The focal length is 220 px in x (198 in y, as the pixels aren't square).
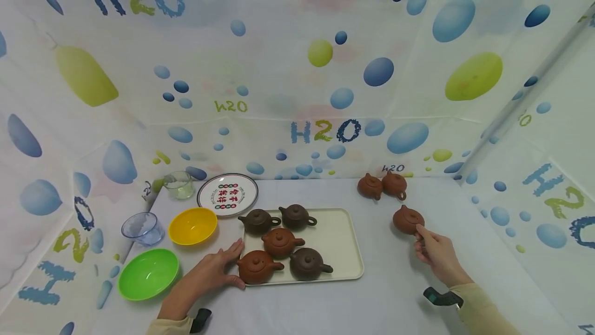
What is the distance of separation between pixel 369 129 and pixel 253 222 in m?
0.424

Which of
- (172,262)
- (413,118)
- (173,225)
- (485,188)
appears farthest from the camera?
(485,188)

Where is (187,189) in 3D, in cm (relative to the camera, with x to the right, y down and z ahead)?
(-34.0, 7.3, 65.2)

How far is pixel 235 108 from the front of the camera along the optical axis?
0.557m

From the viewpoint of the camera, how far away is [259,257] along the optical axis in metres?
0.503

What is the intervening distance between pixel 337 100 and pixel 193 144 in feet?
1.348

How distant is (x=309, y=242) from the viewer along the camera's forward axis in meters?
0.587

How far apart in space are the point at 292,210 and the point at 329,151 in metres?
0.233

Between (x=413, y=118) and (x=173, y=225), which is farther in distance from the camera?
(x=413, y=118)

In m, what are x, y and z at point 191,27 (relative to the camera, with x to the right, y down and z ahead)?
(-0.201, -0.274, 0.397)

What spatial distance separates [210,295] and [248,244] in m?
0.143

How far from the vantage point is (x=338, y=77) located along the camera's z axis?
509 mm

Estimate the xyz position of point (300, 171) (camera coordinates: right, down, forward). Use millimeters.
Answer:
(-11, 16, 743)

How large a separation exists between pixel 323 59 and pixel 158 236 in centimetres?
60.8

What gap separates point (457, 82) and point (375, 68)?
21.5 centimetres

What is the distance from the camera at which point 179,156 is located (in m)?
0.652

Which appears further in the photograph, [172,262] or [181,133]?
[181,133]

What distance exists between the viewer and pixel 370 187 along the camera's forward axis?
0.693 m

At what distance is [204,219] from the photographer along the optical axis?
571mm

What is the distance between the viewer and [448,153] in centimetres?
69.7

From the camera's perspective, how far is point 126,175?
0.572 meters

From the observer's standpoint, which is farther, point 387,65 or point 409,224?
point 409,224

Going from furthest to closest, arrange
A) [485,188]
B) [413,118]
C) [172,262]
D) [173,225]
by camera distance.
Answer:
[485,188], [413,118], [173,225], [172,262]
